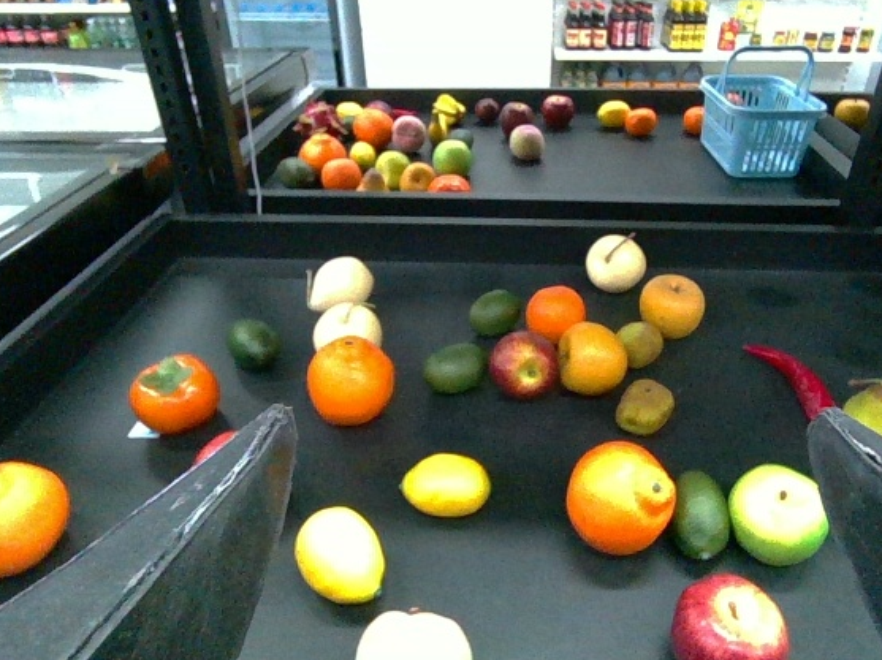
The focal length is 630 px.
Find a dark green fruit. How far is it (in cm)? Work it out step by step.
Pixel: (699, 512)
Edges: (698, 559), (707, 474)
Apparent size = sqrt((707 - 698)^2 + (559 - 474)^2) = 85 px
Real size ≈ 7.7 cm
Distance from the camera = focal length * real size / apparent size = 630 * 7.7 / 85 = 57.1 cm
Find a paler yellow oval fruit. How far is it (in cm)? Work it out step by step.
Pixel: (339, 554)
Edges: (340, 507), (340, 603)
Apparent size = 603 - 507 = 96 px
Real size ≈ 7.6 cm
Distance from the camera = focal length * real size / apparent size = 630 * 7.6 / 96 = 49.9 cm
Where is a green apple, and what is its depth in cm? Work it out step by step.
Pixel: (778, 512)
Edges: (762, 464), (792, 566)
Apparent size = sqrt((792 - 762)^2 + (566 - 464)^2) = 106 px
Real size ≈ 8.9 cm
Distance from the camera = focal length * real size / apparent size = 630 * 8.9 / 106 = 52.9 cm
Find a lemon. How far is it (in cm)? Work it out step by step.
Pixel: (445, 485)
Edges: (399, 485), (491, 485)
Apparent size = 491 - 399 = 92 px
Real size ≈ 8.8 cm
Distance from the camera = focal length * real size / apparent size = 630 * 8.8 / 92 = 60.3 cm
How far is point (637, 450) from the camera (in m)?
0.56
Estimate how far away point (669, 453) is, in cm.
66.9
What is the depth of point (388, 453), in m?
0.67
